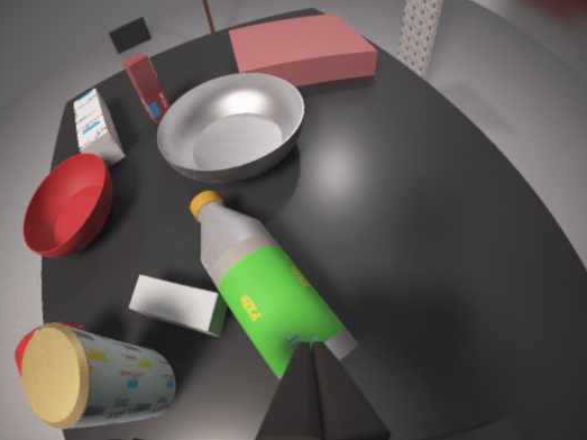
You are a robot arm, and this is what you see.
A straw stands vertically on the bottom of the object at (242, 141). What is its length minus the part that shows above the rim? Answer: roughly 0.05 m
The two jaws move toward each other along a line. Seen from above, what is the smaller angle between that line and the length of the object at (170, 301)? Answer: roughly 12 deg
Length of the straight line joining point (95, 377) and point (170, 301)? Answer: roughly 0.10 m
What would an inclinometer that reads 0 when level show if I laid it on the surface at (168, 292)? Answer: roughly 0 deg
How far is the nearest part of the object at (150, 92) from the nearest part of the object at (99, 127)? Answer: roughly 0.06 m
